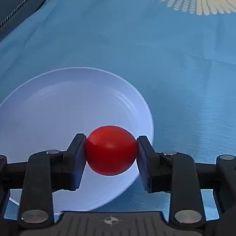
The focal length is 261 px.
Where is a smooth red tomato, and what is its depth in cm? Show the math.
Position in the image: (111, 150)
Endpoints: (111, 125), (111, 176)
Size in the image = 176 - 125 = 51 px
Actual size ~ 2.5 cm
Distance = focal length * actual size / size in the image = 261 * 2.5 / 51 = 12.8 cm
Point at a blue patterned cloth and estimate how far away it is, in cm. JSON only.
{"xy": [202, 69], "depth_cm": 35.3}
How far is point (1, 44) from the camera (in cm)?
42.0
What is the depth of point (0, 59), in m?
0.406
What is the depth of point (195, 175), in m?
0.079
